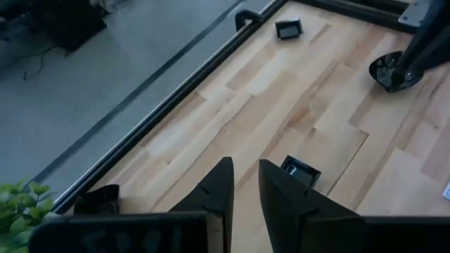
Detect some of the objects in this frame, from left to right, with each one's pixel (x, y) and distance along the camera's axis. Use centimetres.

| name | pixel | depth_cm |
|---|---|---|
| green leafy plant | [23, 206] | 34.8 |
| black plastic container | [105, 199] | 41.9 |
| small black square tray | [292, 28] | 56.7 |

